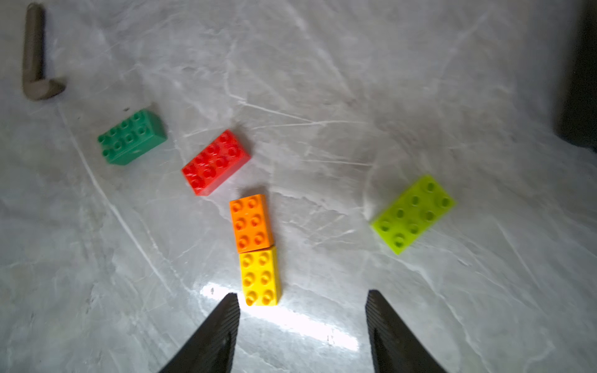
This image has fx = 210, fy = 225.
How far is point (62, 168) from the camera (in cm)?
26.2
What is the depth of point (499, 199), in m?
0.19
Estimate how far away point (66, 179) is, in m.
0.26
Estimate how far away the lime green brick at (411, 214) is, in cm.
17.0
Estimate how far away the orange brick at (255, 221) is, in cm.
20.4
